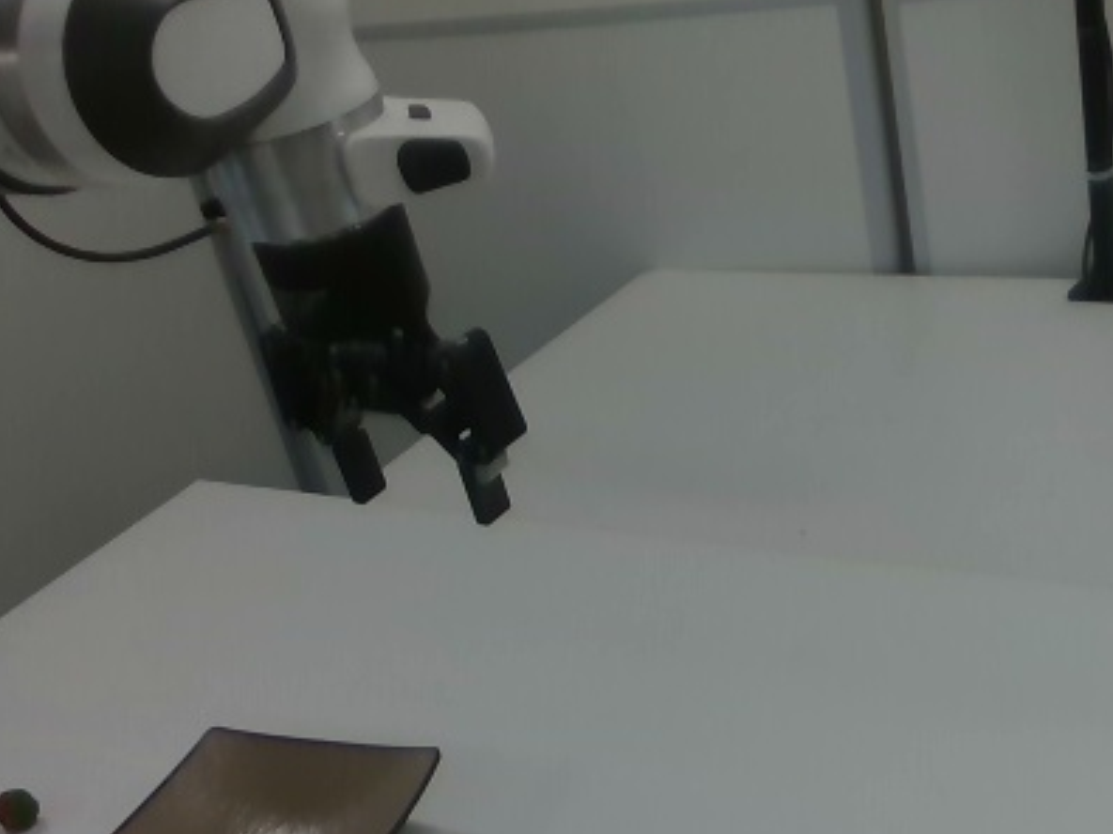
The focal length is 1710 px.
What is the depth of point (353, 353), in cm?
86.3
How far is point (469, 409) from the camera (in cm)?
83.9
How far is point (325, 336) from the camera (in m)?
0.827
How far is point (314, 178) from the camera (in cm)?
77.8
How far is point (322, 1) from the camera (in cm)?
75.5
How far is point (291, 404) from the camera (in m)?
0.914
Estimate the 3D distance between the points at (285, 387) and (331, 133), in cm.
17.5
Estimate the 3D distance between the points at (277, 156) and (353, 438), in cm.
19.2
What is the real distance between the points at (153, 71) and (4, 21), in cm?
6.3
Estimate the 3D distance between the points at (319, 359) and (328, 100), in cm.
15.2
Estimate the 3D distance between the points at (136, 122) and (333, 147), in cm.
11.5
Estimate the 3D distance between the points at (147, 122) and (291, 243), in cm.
13.4
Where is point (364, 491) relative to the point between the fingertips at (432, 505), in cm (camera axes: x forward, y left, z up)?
1.7, 4.0, 0.9
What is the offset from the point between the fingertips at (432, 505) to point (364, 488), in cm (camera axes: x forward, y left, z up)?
1.7, 4.0, 1.1
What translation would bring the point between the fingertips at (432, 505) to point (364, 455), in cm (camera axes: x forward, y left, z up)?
1.3, 3.9, 2.9
